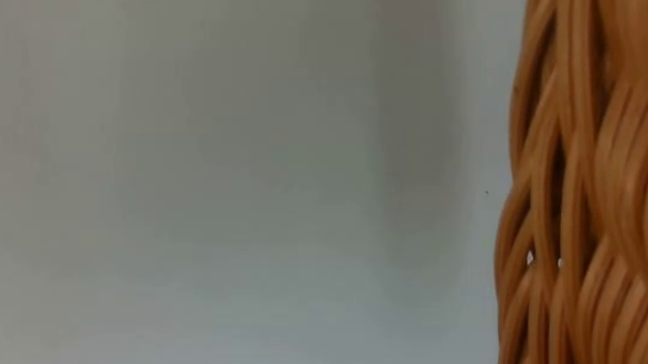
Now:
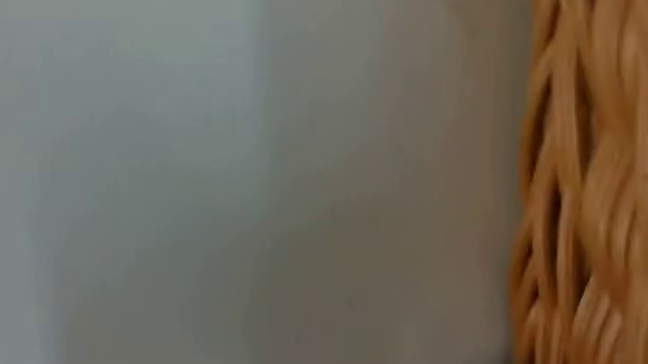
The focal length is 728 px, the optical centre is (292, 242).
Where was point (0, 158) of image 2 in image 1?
out of view
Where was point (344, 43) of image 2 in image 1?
out of view
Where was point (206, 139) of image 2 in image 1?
out of view
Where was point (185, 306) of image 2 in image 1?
[286, 3]
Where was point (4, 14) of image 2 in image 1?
out of view
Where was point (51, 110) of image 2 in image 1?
out of view
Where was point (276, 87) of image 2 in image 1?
out of view
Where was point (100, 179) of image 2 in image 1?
out of view
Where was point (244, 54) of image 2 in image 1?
out of view
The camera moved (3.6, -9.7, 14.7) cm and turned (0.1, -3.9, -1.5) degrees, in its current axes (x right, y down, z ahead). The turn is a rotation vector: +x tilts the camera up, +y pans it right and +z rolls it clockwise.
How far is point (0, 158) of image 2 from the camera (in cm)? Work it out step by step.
Same point in image 1: out of view, so can't triangulate
Estimated depth ≈ 10.6 cm
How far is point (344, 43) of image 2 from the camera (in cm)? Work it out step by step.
Same point in image 1: out of view, so can't triangulate
Estimated depth ≈ 12.2 cm
